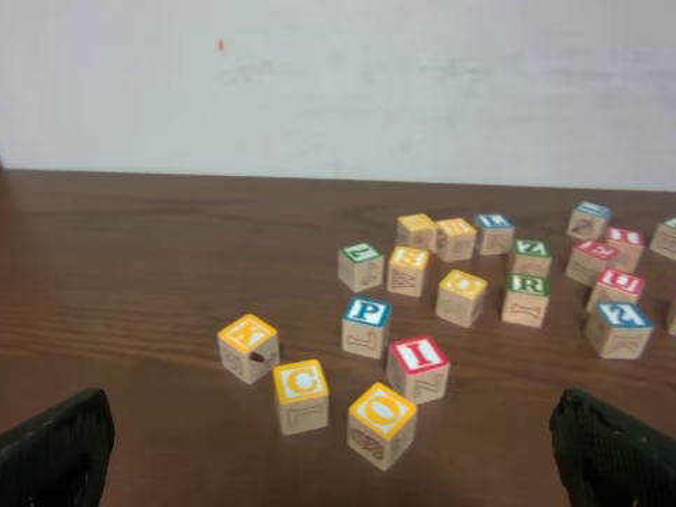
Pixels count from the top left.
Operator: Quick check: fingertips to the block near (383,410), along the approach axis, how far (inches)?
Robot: About 4.8 inches along the axis.
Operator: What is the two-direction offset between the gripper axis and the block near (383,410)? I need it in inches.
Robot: Go 1.3 inches right and 4.8 inches down.
